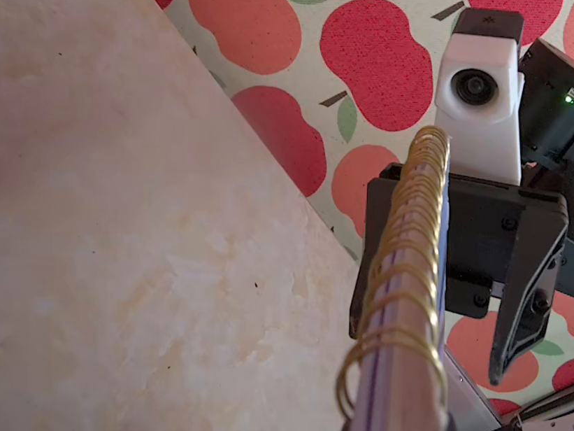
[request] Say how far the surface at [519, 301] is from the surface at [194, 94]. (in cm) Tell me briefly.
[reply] roughly 48.5 centimetres
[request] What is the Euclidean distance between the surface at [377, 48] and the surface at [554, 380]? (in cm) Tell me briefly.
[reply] Close to 63.6 centimetres.
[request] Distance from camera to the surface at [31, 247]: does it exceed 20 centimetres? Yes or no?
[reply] yes
